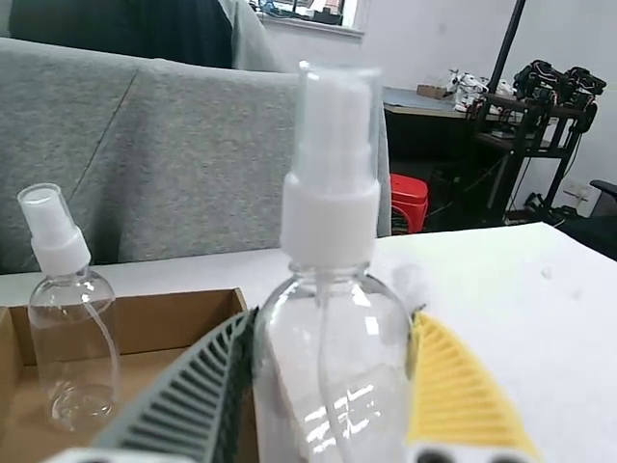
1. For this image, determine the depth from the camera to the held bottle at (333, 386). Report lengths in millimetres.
99 mm, roughly.
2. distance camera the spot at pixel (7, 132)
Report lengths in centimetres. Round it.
The depth is 37 cm.
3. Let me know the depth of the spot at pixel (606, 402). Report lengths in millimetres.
333 mm or so.
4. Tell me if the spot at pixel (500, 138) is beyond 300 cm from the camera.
Nope
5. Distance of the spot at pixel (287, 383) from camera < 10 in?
Yep
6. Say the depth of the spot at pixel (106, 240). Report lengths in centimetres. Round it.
Depth: 45 cm.
